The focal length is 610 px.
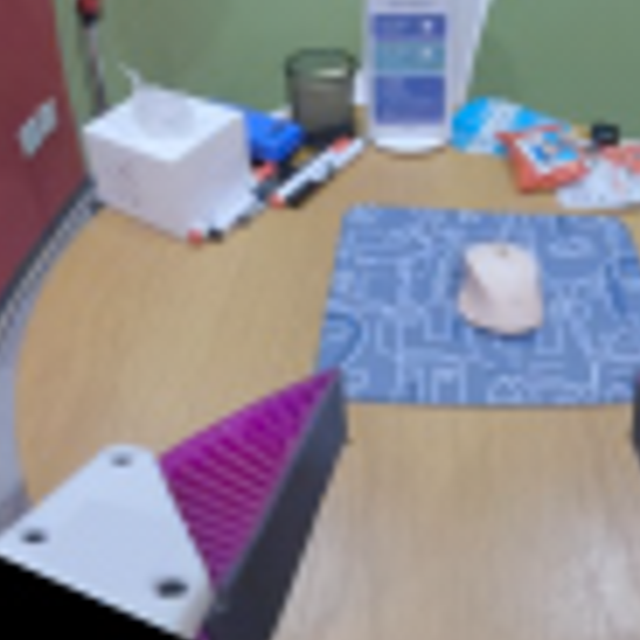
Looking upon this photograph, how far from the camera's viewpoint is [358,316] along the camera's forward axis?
0.524m

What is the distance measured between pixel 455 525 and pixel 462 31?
899 millimetres

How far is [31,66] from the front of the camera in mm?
1485

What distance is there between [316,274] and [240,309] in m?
0.082

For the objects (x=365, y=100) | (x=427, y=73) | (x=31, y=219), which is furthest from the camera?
(x=31, y=219)

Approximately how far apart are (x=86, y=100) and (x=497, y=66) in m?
1.240

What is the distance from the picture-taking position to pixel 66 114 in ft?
5.660

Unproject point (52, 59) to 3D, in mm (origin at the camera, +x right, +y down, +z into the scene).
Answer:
(-844, -685, 1569)

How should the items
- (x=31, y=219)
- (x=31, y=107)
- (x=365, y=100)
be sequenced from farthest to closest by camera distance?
(x=31, y=219)
(x=31, y=107)
(x=365, y=100)

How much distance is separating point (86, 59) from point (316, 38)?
1.950 ft

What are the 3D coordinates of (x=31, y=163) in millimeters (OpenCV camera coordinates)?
(-873, -382, 1604)

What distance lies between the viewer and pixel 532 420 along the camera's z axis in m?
0.439

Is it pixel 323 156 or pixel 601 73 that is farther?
pixel 601 73

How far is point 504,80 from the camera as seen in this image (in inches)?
55.40

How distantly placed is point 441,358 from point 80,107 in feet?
5.450

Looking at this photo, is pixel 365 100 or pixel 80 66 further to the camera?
pixel 80 66

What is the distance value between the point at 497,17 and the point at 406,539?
1308mm

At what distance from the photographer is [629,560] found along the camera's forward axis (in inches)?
13.66

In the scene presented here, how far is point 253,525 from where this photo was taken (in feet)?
0.345

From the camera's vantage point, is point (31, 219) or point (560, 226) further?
point (31, 219)

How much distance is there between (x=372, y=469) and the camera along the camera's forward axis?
1.393ft

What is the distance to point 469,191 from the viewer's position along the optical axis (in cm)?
65.3

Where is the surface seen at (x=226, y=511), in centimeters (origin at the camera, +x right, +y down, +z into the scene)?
(-1.9, 3.7, 11.1)
